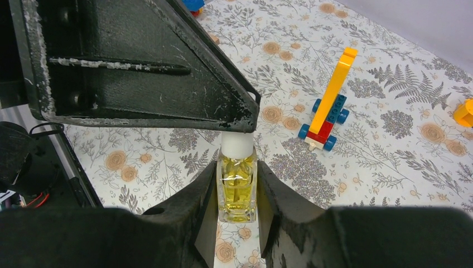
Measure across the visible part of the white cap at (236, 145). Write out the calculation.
Real size ≈ 1.5 cm
Endpoints: (221, 145), (253, 145)
Size in pixels = 253 - 221 = 32 px
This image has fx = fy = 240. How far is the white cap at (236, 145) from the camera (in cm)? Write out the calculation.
Depth = focal length * real size / size in pixels = 240 * 1.5 / 32 = 11.2 cm
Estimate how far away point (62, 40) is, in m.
0.09
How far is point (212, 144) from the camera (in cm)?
44.4
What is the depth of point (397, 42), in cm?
54.0
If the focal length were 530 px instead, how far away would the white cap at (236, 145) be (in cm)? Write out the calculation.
Depth = focal length * real size / size in pixels = 530 * 1.5 / 32 = 24.8 cm
